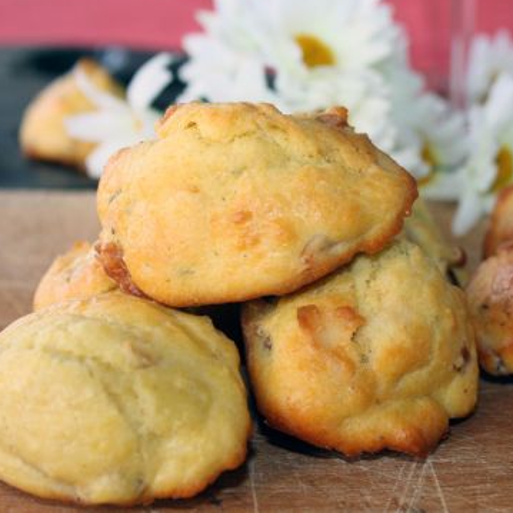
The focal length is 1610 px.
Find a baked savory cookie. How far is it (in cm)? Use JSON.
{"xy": [246, 203], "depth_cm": 34.4}
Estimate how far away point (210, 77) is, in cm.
47.3
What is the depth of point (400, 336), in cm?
35.2
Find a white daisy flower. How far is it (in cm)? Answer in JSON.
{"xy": [507, 145], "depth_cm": 50.6}
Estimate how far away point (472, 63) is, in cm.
57.7
